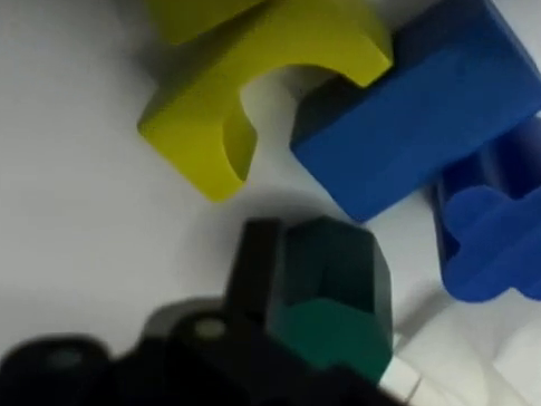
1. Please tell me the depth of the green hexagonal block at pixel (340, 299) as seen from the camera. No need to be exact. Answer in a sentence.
From the viewpoint of this photo, the green hexagonal block at pixel (340, 299) is 20 centimetres away.
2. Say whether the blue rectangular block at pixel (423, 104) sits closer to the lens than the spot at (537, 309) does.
Yes
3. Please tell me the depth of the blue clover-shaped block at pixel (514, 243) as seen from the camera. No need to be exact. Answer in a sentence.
Seen from the camera, the blue clover-shaped block at pixel (514, 243) lies at a depth of 18 centimetres.
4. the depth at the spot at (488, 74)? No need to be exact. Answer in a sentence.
The spot at (488, 74) has a depth from the camera of 18 centimetres.
